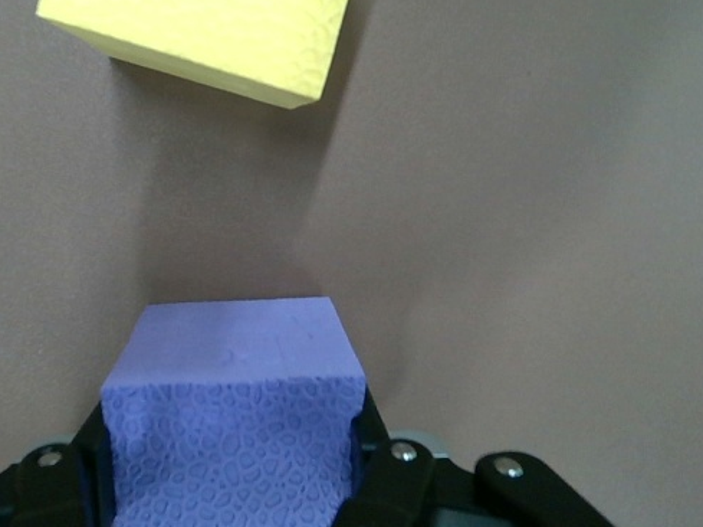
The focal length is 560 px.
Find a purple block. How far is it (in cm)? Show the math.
Pixel: (233, 398)
Opposite edges: (105, 418), (351, 418)
Apparent size = 351 - 105 = 246 px
Actual size: about 5.3 cm
Depth = focal length * actual size / apparent size = 560 * 5.3 / 246 = 12.1 cm
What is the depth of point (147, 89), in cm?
17.3
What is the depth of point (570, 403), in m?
0.194
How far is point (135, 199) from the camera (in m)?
0.176
